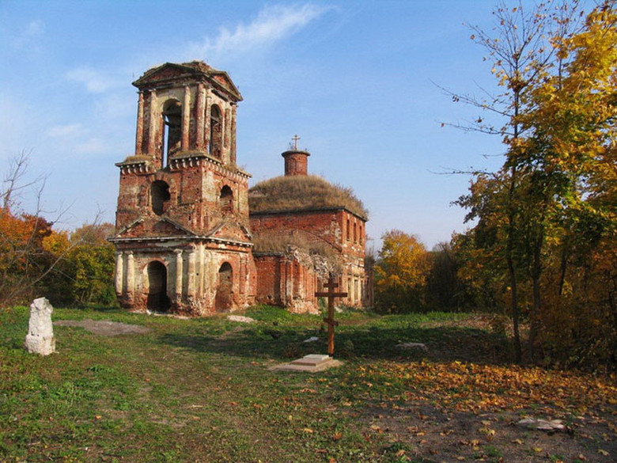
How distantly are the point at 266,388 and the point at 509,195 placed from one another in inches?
245

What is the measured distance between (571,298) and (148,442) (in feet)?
27.7

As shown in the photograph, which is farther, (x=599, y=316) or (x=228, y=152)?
(x=228, y=152)

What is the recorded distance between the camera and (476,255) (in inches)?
437

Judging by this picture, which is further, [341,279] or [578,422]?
[341,279]

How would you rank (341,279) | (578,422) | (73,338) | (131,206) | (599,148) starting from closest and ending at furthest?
(578,422), (599,148), (73,338), (131,206), (341,279)

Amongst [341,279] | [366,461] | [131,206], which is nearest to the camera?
[366,461]

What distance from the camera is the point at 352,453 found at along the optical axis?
17.3ft

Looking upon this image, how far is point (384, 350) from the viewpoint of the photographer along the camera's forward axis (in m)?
12.2

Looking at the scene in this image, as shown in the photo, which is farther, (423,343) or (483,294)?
(483,294)

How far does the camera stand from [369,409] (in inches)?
273

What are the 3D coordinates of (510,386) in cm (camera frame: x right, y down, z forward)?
(337, 258, 813)

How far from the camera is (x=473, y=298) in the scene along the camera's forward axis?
32188 millimetres

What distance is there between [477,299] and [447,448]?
27.0 metres

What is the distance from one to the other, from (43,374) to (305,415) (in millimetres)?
5083

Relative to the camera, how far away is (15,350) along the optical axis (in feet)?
33.6

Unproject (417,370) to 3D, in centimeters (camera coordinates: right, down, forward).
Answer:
(217, 276, 971)

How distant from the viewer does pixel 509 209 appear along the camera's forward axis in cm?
998

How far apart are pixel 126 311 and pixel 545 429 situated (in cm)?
1918

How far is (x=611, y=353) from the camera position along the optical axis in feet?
30.9

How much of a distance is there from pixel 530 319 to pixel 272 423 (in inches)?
260

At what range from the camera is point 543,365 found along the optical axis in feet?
32.9

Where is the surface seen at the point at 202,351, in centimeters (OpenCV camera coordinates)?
(-267, 304, 1234)
